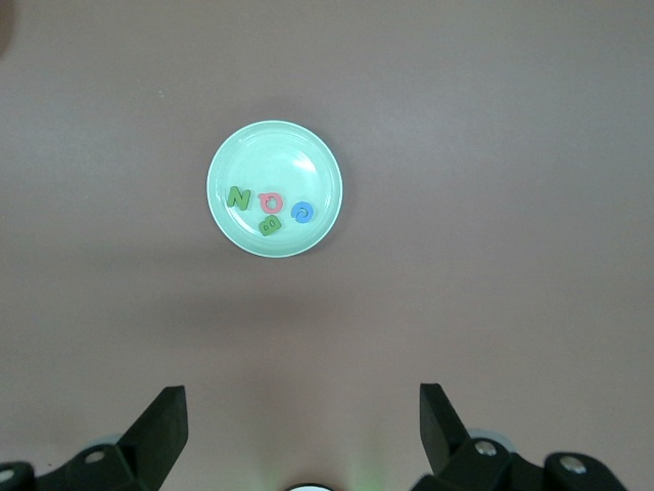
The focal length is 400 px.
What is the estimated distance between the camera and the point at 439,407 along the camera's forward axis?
0.417 ft

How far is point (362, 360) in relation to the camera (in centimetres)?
64.4

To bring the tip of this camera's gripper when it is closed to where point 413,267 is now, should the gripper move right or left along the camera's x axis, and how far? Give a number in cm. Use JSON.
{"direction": "right", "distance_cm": 14.2}

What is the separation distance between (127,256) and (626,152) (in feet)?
2.554

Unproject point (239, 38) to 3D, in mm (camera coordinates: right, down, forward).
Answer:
(-130, -302, 568)

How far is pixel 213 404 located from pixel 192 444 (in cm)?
8.6

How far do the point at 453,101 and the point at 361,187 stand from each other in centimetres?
18.2

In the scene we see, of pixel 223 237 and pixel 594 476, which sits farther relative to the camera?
pixel 223 237

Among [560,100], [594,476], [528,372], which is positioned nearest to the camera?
[594,476]

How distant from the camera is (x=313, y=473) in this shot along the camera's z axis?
679mm

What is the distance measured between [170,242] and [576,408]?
0.714m

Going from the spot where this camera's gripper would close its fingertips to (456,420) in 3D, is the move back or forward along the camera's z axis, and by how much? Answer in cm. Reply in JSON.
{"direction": "back", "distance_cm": 4.5}

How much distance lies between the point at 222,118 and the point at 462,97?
355mm

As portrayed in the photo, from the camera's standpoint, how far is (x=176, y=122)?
58.9cm

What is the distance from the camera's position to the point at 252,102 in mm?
583

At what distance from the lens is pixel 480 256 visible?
2.004ft

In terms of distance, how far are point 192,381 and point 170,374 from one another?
39 millimetres

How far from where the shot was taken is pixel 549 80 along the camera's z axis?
1.860 feet

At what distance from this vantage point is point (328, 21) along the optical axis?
0.562 metres

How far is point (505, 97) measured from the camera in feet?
1.877

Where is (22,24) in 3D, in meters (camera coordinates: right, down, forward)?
(-0.446, -0.325, 0.573)

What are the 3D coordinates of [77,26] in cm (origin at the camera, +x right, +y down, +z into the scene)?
(-36.8, -32.2, 57.1)

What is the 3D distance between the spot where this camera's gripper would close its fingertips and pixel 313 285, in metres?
0.462

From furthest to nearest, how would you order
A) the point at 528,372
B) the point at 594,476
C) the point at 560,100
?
the point at 528,372
the point at 560,100
the point at 594,476

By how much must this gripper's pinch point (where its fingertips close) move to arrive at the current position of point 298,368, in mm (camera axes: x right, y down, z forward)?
(-39, 140, 485)

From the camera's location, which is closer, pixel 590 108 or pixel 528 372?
pixel 590 108
